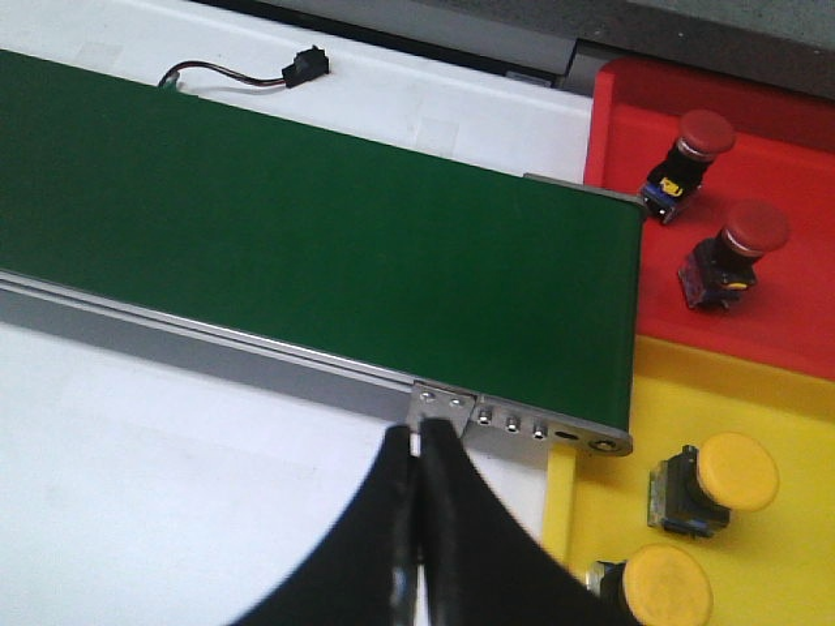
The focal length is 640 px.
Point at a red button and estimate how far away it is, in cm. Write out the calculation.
Pixel: (709, 133)
Edges: (680, 131), (733, 131)
Size in the image = 733 - 680 = 53 px
Real size ≈ 3.5 cm
Distance from the camera = focal length · real size / size in the image = 640 · 3.5 / 53 = 42.3 cm
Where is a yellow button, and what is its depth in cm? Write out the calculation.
Pixel: (668, 592)
Edges: (622, 584), (709, 584)
Size in the image = 709 - 622 = 87 px
Real size ≈ 3.7 cm
Distance from the camera = focal length · real size / size in the image = 640 · 3.7 / 87 = 27.2 cm
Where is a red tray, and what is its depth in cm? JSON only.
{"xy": [780, 159], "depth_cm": 52.8}
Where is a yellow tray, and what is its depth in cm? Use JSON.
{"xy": [770, 566], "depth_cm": 35.8}
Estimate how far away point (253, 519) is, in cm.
35.0
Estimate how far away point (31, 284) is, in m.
0.336
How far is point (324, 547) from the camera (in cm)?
7.5
